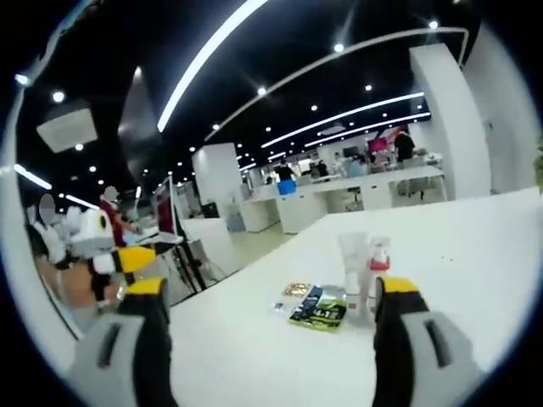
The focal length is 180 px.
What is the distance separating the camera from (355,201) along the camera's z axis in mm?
3807

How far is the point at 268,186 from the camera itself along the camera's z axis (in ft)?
11.65

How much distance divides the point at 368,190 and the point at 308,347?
216.4 centimetres

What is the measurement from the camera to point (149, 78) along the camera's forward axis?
5.127ft

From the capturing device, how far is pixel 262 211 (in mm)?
3933

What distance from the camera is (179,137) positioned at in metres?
3.80

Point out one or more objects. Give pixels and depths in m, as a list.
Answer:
- green packet (317, 309): 0.338 m

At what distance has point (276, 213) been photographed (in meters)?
4.15

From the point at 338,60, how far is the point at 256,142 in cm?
364.4

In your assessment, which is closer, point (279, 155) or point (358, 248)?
point (358, 248)

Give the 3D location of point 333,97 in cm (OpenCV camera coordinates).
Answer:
(143.2, -247.0, 349.2)

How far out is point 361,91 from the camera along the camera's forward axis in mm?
3209

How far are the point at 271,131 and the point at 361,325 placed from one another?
5.35m

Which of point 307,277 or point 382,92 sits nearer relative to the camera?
point 307,277

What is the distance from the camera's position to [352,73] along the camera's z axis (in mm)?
2539

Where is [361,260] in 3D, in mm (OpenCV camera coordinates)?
(157, 104, 275)

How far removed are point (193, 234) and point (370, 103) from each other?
4899 millimetres

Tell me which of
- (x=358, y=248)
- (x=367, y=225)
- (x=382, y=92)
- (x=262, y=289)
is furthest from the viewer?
(x=382, y=92)
